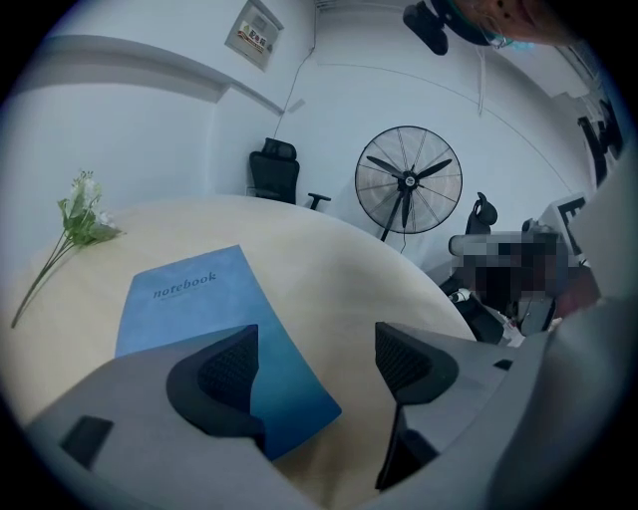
Is the point at (337,261) further back in the scene than the point at (287,163)? Answer in JSON.
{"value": false}
How far apart, point to point, are the point at (261,267) and the point at (322,292) (m)? Answer in JSON.
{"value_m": 0.100}
what depth is the point at (322,292) at
Answer in m. Answer in JSON.
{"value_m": 0.210}
What's the camera's distance to the point at (354,115) (m)? Answer in JSON.
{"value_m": 1.105}
How far off is the point at (337,261) from the point at (287,163) (m)? Answer in JSON.
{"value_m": 1.404}
Give me the direct distance from the point at (397,262) to the point at (354,115). Answer in m. Answer in JSON.
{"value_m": 1.521}
